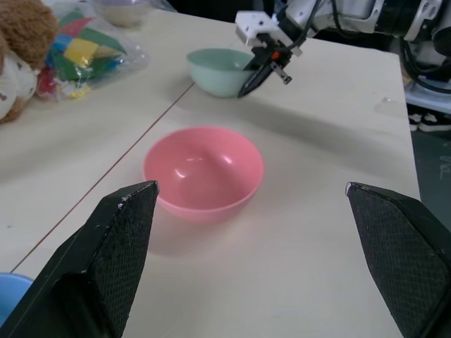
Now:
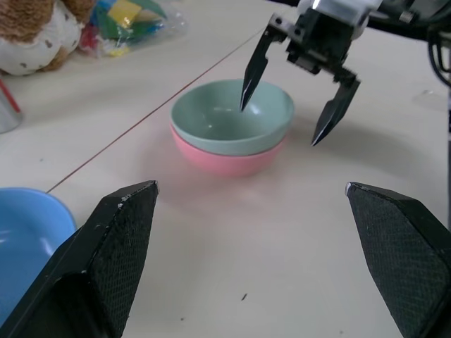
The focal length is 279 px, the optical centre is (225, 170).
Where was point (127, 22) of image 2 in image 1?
[86, 62]
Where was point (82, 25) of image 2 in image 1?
[38, 71]
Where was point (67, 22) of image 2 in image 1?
[20, 71]
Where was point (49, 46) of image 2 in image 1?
[4, 98]
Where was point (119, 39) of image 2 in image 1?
[79, 79]
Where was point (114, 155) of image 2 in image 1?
[89, 209]
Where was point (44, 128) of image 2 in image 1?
[7, 189]
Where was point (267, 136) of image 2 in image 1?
moved
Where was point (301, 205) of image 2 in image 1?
[289, 236]
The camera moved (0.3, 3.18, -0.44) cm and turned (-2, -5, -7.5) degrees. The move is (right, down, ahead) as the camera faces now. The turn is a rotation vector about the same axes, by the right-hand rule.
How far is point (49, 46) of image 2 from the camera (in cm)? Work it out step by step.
Match in image 1: (4, 98)
Lens distortion: small
Without the rotation = (4, 98) rotated by (2, 5, 7.5) degrees = (50, 67)
Disparity in y = 67 - 46 = 21 px
Pixels from centre = 67 - 170 = -103 px
Depth = (focal length * move down - pixels from centre * move ahead) / disparity = (279 * 3.18 - (-103) * (-0.44)) / 21 = (887.22 - 45.32) / 21 = 841.9 / 21 = 40.1 cm
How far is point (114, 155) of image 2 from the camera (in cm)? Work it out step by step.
Match in image 1: (89, 209)
Lens distortion: small
Without the rotation = (89, 209) rotated by (2, 5, 7.5) degrees = (115, 182)
Disparity in y = 182 - 155 = 27 px
Pixels from centre = 182 - 170 = 12 px
Depth = (focal length * move down - pixels from centre * move ahead) / disparity = (279 * 3.18 - 12 * (-0.44)) / 27 = (887.22 - (-5.28)) / 27 = 892.5 / 27 = 33.1 cm
